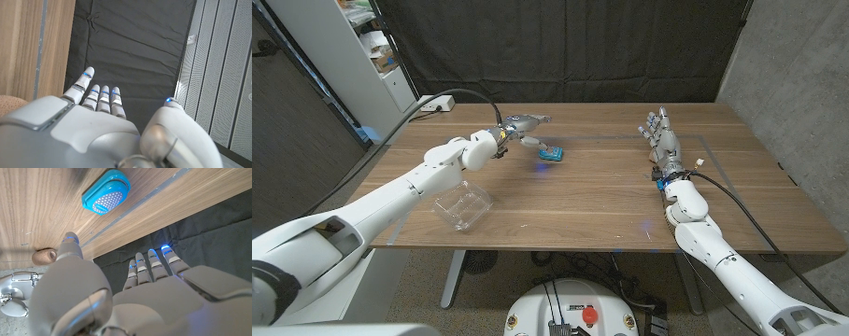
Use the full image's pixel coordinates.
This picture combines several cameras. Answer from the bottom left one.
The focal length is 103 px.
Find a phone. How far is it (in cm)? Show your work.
Pixel: (105, 192)
Edges: (90, 210), (125, 176)
Apparent size = sqrt((125 - 90)^2 + (210 - 176)^2) = 49 px
Actual size: about 8.2 cm
Distance from the camera = focal length * actual size / apparent size = 103 * 8.2 / 49 = 17.2 cm
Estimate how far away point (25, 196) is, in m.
0.18
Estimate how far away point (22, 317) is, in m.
0.70
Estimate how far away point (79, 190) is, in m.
0.19
